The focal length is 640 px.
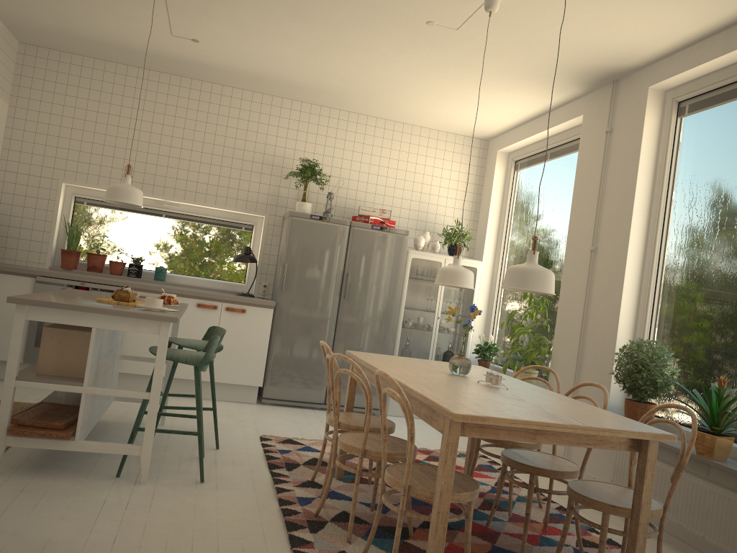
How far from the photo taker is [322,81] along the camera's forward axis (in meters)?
5.59

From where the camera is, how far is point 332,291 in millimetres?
5840

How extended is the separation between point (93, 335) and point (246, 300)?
242cm

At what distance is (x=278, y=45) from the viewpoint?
4.88 meters

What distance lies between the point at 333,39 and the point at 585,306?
2638mm

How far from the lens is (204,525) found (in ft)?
9.30

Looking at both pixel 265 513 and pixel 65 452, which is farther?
pixel 65 452

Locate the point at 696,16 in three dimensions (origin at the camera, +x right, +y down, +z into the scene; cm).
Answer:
(182, -142, 354)

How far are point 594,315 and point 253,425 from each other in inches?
104

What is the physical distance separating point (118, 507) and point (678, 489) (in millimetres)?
2807

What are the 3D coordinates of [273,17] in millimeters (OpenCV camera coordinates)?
(-649, -1742, 4376)

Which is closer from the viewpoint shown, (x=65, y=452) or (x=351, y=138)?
(x=65, y=452)

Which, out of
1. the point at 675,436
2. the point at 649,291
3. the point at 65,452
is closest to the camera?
the point at 675,436

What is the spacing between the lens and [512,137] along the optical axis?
6.22 m

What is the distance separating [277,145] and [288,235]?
1036mm

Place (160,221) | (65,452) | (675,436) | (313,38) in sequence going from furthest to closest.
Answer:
1. (160,221)
2. (313,38)
3. (65,452)
4. (675,436)

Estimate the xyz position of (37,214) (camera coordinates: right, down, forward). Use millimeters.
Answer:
(-2965, -510, 5722)

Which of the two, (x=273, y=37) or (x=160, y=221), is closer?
(x=273, y=37)

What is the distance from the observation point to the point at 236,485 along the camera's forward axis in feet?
11.2

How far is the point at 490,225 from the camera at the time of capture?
6.51 m

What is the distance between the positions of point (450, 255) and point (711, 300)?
9.13ft

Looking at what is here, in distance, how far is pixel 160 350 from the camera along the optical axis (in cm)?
325

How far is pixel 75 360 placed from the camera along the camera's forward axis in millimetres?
3284
